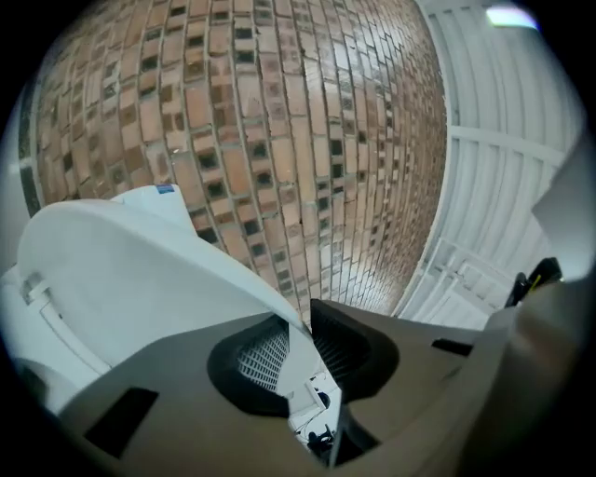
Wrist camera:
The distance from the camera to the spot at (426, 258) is 141.9 cm.
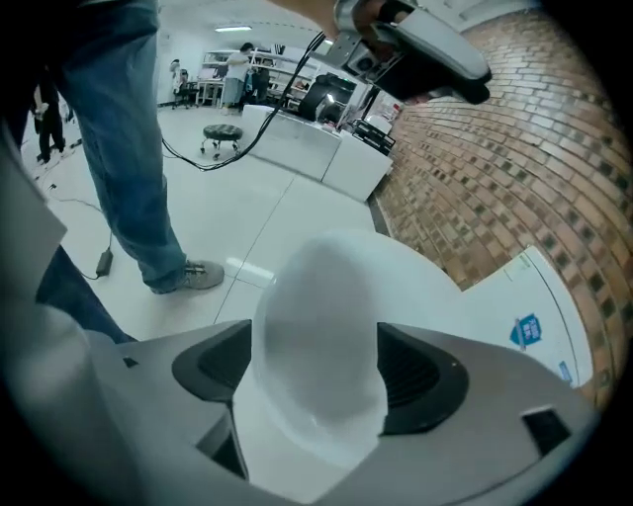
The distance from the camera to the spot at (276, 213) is 84.8 cm.
